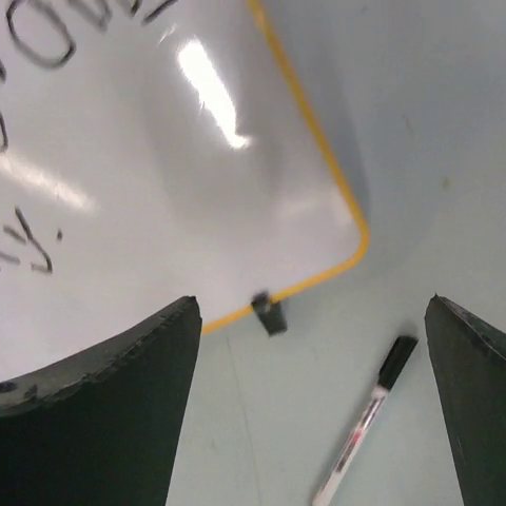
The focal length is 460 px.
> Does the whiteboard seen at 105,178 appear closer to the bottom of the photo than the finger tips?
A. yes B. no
B
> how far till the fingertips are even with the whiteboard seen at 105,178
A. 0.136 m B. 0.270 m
A
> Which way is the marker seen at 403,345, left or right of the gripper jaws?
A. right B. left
A
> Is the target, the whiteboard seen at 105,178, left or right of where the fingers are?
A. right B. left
B
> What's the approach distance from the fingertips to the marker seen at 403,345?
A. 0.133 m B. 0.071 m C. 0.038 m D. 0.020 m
B
